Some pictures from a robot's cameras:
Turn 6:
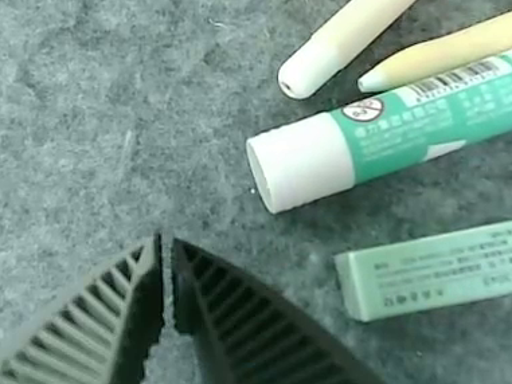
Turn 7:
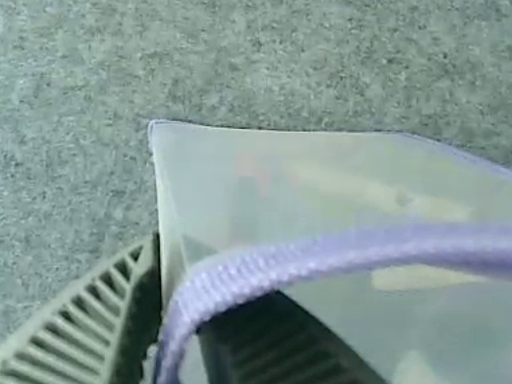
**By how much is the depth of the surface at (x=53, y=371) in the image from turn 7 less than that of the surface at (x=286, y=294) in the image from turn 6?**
6.1 centimeters.

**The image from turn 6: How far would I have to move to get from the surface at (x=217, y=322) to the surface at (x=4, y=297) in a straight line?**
7.1 centimeters.

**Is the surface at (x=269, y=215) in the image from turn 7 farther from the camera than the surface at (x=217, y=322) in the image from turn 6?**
Yes.

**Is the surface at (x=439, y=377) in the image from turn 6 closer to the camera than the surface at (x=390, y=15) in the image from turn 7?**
Yes.

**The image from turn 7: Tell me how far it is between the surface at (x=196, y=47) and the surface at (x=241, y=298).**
22.4 centimeters.

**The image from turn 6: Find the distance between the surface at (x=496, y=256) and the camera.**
14.1 centimeters.

